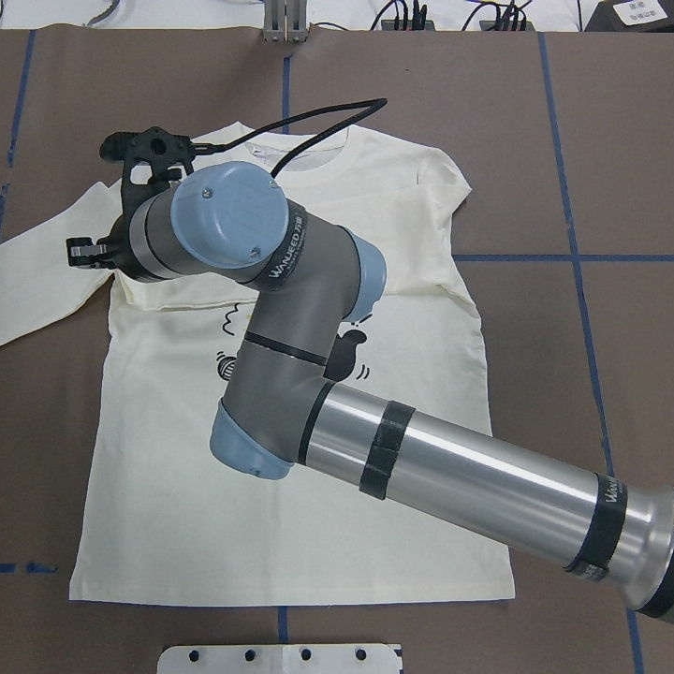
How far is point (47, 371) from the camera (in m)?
0.84
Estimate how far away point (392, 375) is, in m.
0.84
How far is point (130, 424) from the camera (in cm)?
81.5
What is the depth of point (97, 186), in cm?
91.9
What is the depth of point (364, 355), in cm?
84.5
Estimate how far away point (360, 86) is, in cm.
100.6
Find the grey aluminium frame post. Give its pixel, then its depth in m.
(285, 21), 0.989 m
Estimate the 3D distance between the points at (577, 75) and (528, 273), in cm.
36.3
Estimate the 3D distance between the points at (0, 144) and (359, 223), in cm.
53.9
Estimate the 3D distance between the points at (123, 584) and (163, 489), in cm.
11.3
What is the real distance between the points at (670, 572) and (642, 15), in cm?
100.8
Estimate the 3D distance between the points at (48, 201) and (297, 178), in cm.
35.6
